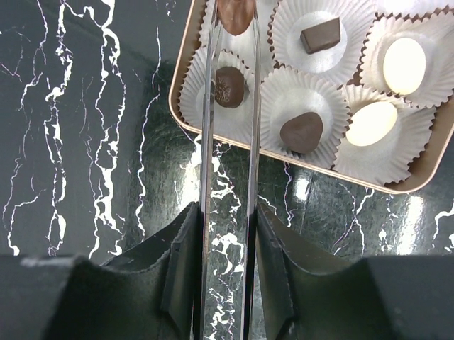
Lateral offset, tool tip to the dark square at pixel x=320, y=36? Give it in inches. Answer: 2.7 right
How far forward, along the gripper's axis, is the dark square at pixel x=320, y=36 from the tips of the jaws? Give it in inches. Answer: 4.9
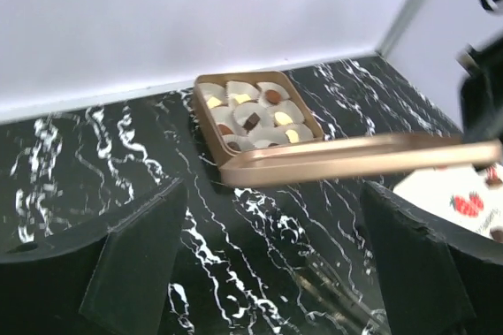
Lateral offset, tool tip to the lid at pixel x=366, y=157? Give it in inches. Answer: 2.1 right
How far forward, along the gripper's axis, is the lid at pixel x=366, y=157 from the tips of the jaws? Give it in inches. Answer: 1.9
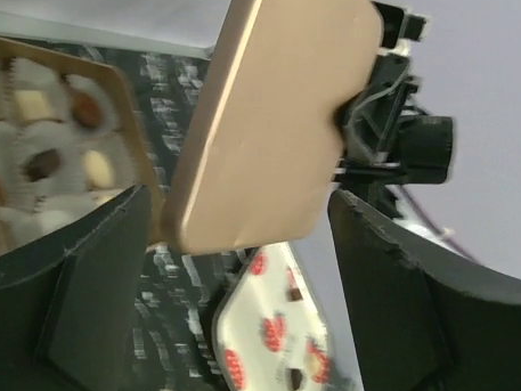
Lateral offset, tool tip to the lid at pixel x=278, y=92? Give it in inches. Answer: 0.8 right
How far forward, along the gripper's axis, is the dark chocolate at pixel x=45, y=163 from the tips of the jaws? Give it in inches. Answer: 5.5
